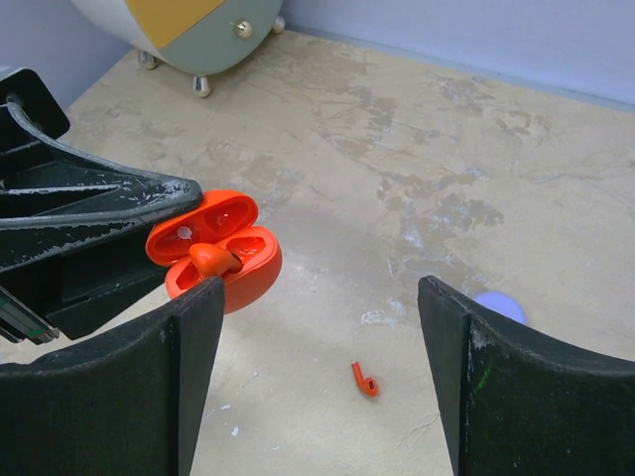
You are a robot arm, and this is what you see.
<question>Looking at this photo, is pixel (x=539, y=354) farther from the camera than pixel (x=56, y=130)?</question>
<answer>No</answer>
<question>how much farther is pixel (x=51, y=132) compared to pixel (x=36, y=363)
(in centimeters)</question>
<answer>By about 16.8 centimeters.</answer>
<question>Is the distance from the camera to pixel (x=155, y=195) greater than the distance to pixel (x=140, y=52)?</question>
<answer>No</answer>
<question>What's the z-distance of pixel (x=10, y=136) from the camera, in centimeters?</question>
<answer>I'd say 17.5 centimeters.</answer>
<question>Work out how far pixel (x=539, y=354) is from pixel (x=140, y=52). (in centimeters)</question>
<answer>Looks like 66.2 centimeters.</answer>
